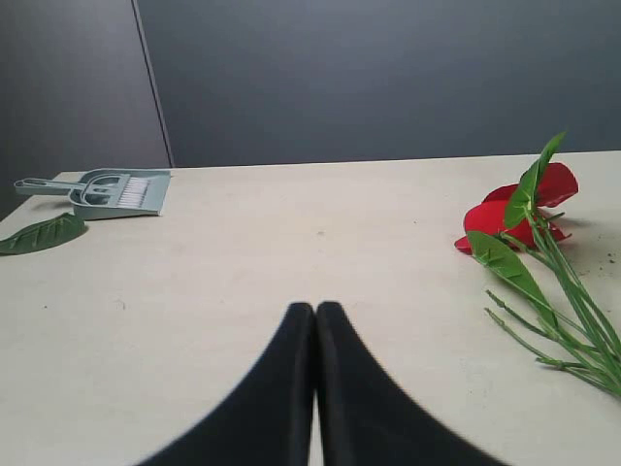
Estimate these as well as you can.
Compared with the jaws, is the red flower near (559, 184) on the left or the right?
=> right
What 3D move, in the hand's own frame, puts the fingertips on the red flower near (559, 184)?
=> right by 0.244 m; down by 0.069 m; forward by 0.350 m
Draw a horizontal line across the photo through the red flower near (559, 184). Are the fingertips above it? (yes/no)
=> no
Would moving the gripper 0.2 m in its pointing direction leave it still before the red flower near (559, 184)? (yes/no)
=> yes
